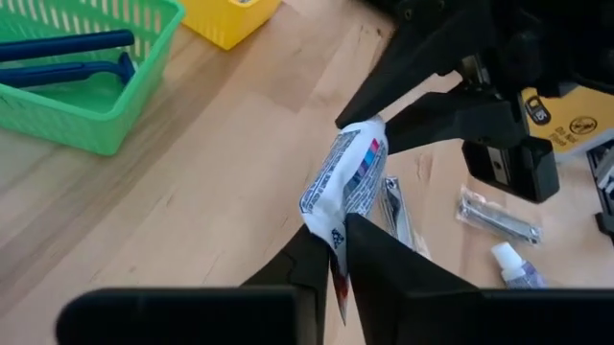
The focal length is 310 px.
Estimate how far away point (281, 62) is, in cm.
30.5
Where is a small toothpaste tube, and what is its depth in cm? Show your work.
Pixel: (521, 276)
Edges: (505, 281), (525, 261)
Size in pixels = sqrt((525 - 505)**2 + (281 - 261)**2) = 28 px
True size ~ 2.3 cm
Depth = focal length * true size / size in pixels = 310 * 2.3 / 28 = 25.5 cm
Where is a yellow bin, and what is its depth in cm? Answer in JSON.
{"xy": [224, 19], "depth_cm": 26.0}
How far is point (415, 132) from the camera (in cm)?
15.6
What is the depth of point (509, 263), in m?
0.256
